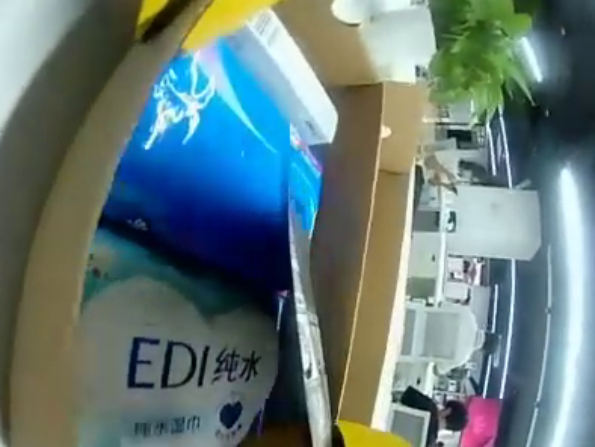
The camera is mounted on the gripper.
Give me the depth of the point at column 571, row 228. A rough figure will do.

2673 mm

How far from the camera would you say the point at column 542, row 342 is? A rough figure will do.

3029 mm

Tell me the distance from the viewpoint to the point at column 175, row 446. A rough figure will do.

90 mm

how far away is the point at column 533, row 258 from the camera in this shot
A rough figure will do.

3607 mm

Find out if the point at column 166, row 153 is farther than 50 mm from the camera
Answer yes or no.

yes

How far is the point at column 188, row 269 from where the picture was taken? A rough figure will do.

112 mm

